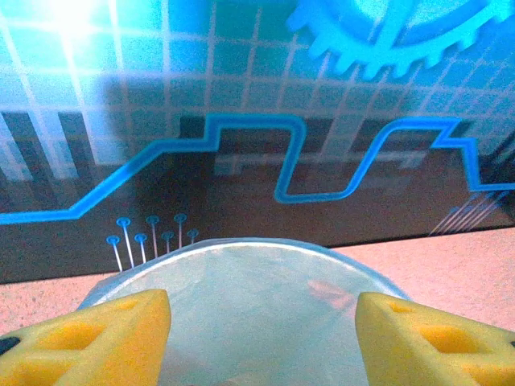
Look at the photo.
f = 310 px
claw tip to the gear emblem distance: 26 cm.
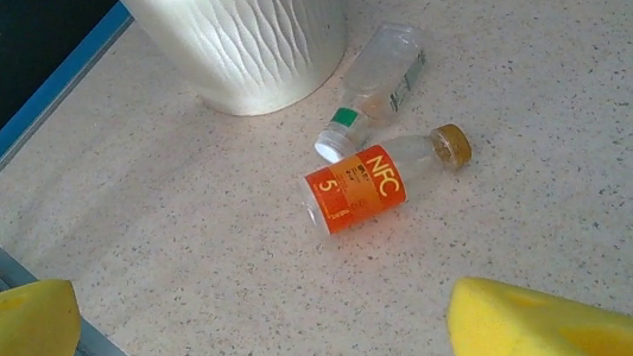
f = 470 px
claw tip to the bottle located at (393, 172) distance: 33 cm.
